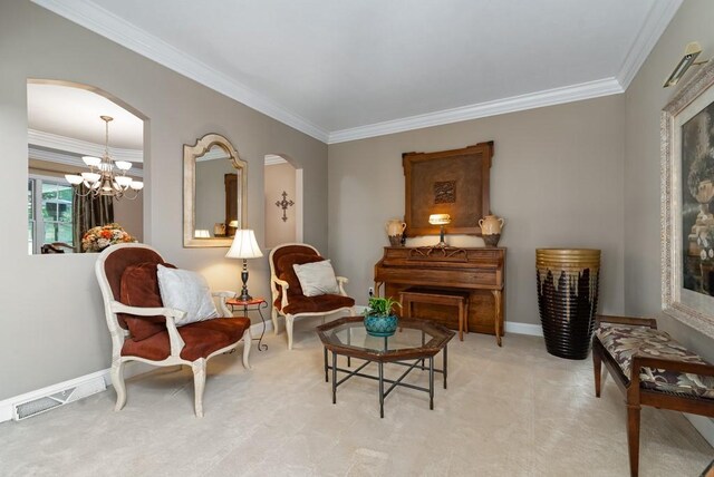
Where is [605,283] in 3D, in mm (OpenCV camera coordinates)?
(2575, 469, 3355)

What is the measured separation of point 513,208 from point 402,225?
4.38ft

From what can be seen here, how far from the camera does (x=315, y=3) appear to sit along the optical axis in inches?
88.5

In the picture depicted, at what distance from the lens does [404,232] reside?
4340 millimetres

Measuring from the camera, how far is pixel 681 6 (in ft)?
6.85

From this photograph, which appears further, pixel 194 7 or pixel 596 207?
pixel 596 207

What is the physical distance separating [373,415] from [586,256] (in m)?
2.30

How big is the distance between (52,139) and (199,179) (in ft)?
13.4

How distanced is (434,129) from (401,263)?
184 cm

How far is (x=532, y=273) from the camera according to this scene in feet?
12.1

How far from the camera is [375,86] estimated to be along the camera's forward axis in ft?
11.3

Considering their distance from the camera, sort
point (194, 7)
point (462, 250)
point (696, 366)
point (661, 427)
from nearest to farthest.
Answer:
point (696, 366), point (661, 427), point (194, 7), point (462, 250)

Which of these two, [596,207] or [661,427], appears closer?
[661,427]

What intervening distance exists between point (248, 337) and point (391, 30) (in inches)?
105

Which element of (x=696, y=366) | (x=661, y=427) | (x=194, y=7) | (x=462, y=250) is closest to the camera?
(x=696, y=366)

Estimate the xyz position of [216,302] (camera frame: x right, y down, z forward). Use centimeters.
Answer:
(-152, 70, 352)

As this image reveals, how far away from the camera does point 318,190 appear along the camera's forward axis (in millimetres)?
4816

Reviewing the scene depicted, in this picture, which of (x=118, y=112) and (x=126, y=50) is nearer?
(x=126, y=50)

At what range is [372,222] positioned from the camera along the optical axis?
4.66 m

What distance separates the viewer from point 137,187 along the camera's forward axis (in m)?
5.23

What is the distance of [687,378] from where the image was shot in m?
1.42

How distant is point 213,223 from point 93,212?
463 centimetres

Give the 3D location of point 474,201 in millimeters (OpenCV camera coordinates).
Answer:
(1439, -457, 3955)
